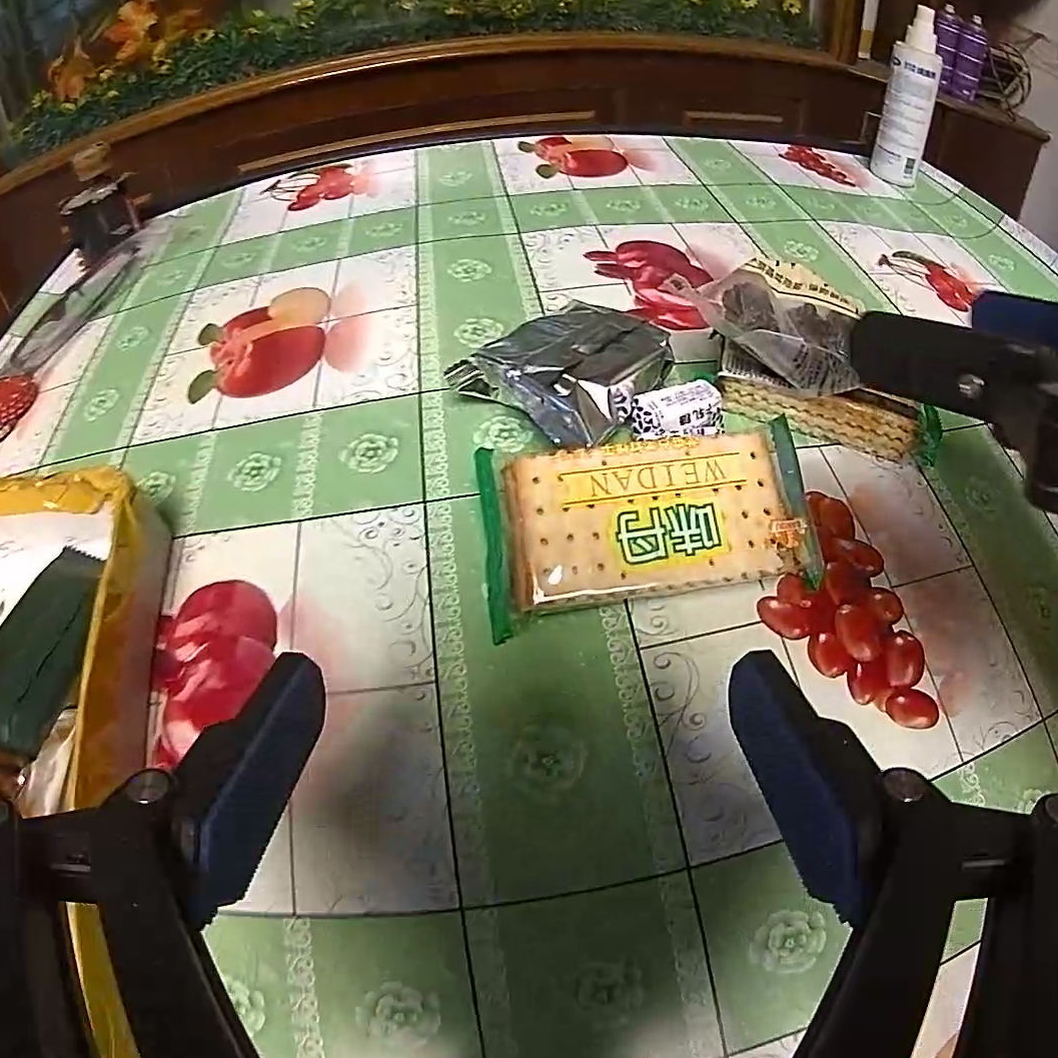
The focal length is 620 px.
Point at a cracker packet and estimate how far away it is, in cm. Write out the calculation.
Pixel: (581, 526)
Opposite edges: (486, 546), (808, 514)
Size in the image = sqrt((808 - 486)^2 + (546 - 514)^2) = 324 px
Real size: about 10.1 cm
Depth = focal length * real size / size in the image = 620 * 10.1 / 324 = 19.3 cm
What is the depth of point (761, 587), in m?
0.189
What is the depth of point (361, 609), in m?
0.191
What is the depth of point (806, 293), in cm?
19.6
